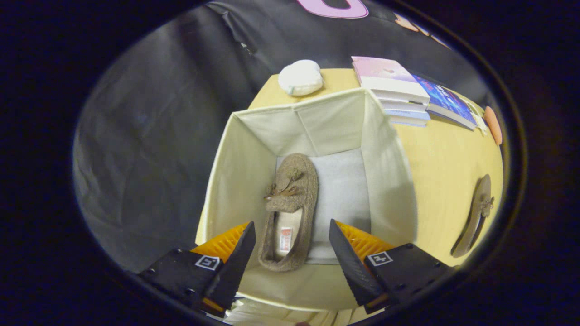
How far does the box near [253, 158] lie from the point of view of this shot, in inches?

9.1 inches

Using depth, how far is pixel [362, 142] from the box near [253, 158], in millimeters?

189 millimeters

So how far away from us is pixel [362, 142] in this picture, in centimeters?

24.2 centimeters

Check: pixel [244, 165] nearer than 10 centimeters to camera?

no

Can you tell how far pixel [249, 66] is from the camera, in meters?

0.533 meters

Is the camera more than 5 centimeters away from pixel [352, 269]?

yes

